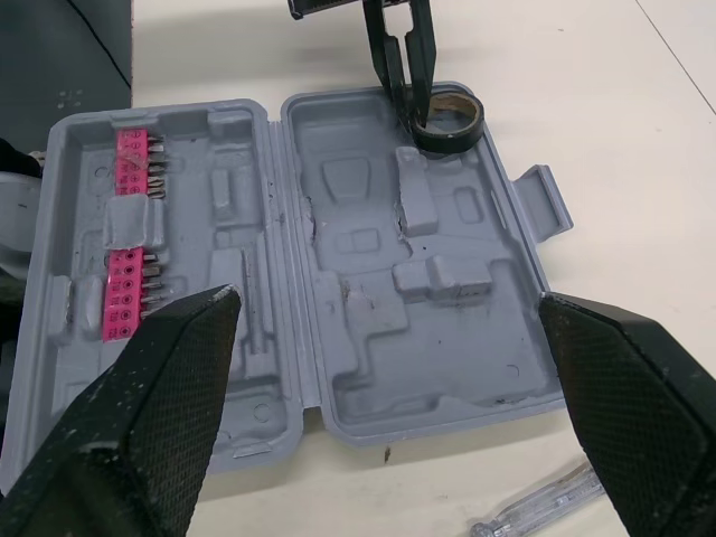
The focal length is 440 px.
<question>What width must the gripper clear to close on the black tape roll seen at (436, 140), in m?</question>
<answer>About 0.04 metres.</answer>
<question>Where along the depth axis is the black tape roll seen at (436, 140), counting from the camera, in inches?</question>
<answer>About 10 inches.</answer>
